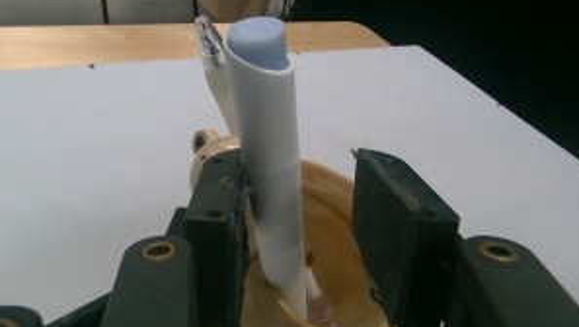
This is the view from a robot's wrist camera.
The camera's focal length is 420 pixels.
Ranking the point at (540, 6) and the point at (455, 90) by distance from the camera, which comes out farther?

The point at (540, 6).

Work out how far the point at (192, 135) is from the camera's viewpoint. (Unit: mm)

284 mm.

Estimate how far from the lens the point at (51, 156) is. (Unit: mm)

231 mm.

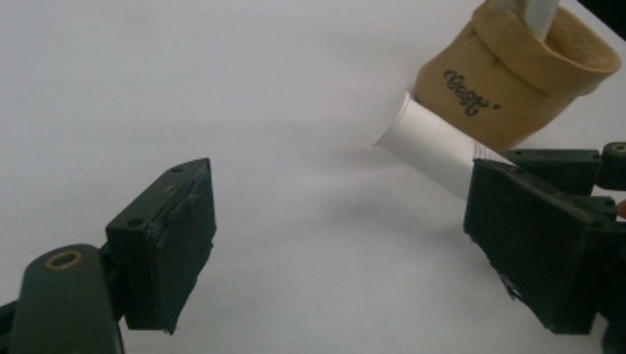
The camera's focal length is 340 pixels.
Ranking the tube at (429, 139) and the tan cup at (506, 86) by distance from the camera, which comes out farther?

The tan cup.

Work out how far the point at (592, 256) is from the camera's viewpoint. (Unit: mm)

64 mm.

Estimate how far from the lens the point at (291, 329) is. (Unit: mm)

133 mm.

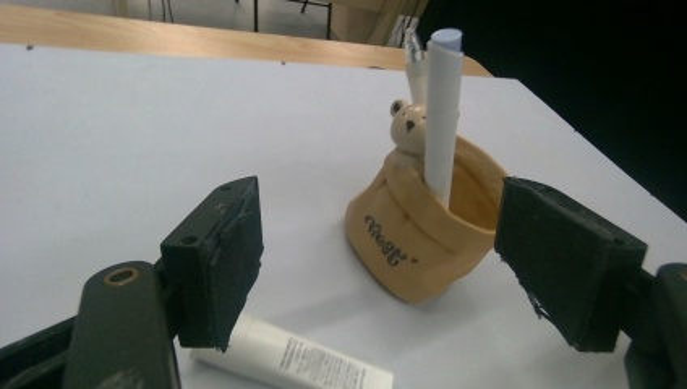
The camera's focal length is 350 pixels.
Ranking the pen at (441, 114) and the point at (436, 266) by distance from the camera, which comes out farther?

The point at (436, 266).

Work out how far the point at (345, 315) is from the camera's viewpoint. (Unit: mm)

197 mm.

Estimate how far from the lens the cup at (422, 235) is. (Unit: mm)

177 mm.

